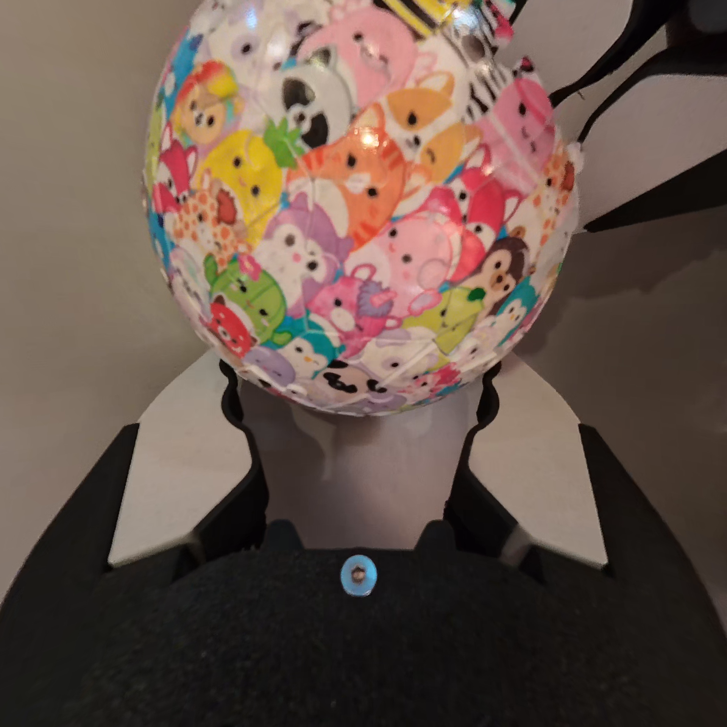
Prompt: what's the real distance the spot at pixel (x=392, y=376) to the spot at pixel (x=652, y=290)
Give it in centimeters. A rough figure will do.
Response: 29 cm

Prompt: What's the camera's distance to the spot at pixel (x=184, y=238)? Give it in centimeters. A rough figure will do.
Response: 6 cm

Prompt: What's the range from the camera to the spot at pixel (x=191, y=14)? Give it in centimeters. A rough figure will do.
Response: 16 cm

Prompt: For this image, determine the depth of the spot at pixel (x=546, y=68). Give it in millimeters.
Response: 88 mm

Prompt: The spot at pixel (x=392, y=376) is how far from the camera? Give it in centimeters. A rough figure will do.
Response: 7 cm

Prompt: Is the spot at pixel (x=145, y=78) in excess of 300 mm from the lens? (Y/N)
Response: N

